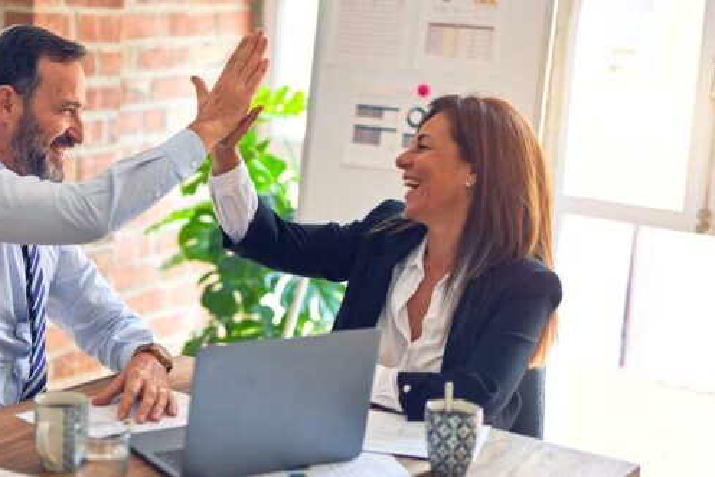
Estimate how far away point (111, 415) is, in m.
2.008
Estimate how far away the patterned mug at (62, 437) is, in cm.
178.3
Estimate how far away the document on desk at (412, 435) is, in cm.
202.3
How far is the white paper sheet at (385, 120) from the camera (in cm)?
327.9
